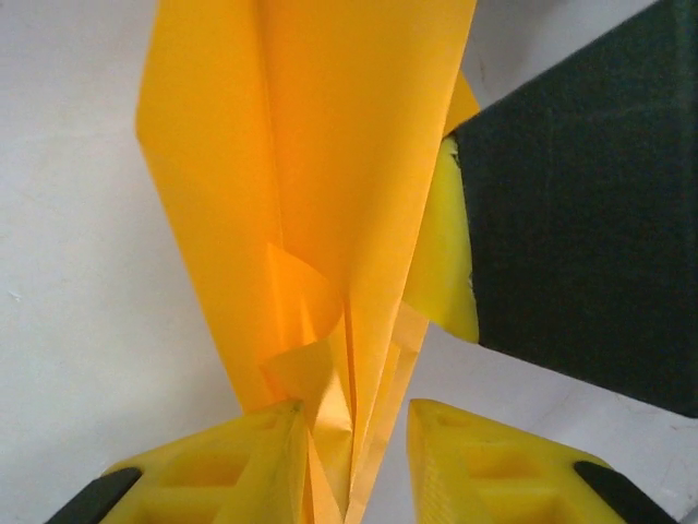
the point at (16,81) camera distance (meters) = 0.086
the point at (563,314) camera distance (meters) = 0.065
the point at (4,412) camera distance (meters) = 0.091
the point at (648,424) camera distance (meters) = 0.179
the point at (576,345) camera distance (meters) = 0.064
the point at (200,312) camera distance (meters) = 0.104
